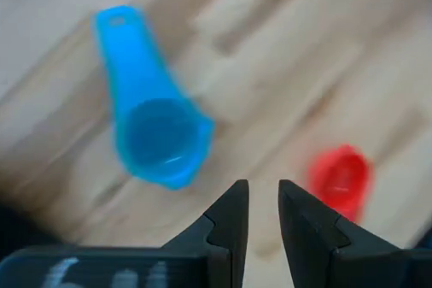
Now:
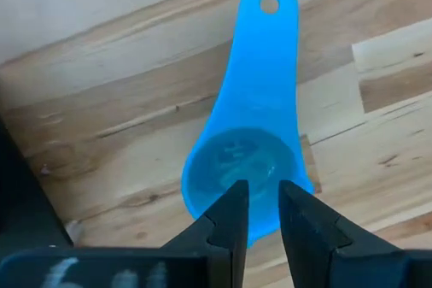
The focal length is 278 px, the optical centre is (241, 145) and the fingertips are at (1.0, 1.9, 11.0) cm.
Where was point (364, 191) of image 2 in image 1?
[257, 112]
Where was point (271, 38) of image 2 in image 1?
[130, 39]
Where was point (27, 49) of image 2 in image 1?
out of view
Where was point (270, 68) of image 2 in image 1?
[138, 59]
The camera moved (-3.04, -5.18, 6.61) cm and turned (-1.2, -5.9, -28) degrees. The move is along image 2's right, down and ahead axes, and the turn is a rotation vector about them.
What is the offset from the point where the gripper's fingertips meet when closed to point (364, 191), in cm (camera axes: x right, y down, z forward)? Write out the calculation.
Match in image 1: (257, 112)
Lens distortion: small
With the camera's turn undone = (257, 112) rotated by (1.2, 5.9, 28) degrees = (300, 124)
Shift in y = 124 - 191 = -67 px
Pixels from centre = 124 - 145 = -21 px
Depth = (focal length · move down - pixels from centre · move ahead) / shift = (278 · (-5.18) - (-21) · 6.61) / (-67) = (-1440.04 - (-138.81)) / (-67) = -1301.23 / (-67) = 19.4 cm
Right of the camera = (x - centre x) · depth / focal length = (364 - 241) · 19.4 / 278 = 8.6 cm
Down from the camera = (y - centre y) · depth / focal length = (191 - 145) · 19.4 / 278 = 3.2 cm
Offset = (right, down, depth) - fingertips = (8.6, 3.2, 19.4) - (1.0, 1.9, 11.0) = (7.6, 1.3, 8.4) cm
If I closed now, would that point be between the fingertips? no
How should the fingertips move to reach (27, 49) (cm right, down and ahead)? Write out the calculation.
Match in image 1: out of view, so can't triangulate
Depth ≈ 15.2 cm
Right of the camera ≈ -11.9 cm
Down from the camera ≈ -5.3 cm
Offset = (right, down, depth) - fingertips = (-11.9, -5.3, 15.2) - (1.0, 1.9, 11.0) = (-12.9, -7.2, 4.2) cm
If I closed now, would that point be between the fingertips? no
